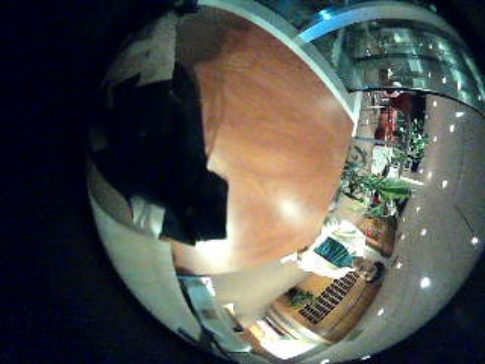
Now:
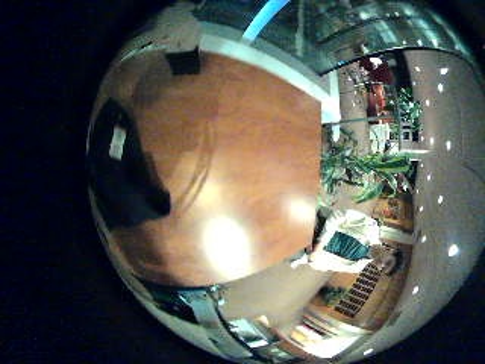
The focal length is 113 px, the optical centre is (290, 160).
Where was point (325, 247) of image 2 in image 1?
[315, 249]
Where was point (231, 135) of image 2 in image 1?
[294, 138]
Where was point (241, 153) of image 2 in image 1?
[297, 156]
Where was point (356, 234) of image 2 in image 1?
[346, 243]
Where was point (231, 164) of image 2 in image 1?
[288, 164]
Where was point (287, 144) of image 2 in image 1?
[326, 155]
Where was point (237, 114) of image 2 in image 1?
[303, 120]
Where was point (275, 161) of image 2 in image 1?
[316, 168]
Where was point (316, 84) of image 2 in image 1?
[344, 99]
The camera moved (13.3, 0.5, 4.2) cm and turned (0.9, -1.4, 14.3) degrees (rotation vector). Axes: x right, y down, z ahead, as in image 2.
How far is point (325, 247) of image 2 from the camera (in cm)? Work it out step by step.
Same point in image 1: (315, 249)
Lens distortion: too large to triangulate
Depth ≈ 70.1 cm
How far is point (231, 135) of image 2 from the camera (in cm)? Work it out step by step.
Same point in image 1: (294, 138)
Lens distortion: too large to triangulate
Depth ≈ 22.6 cm
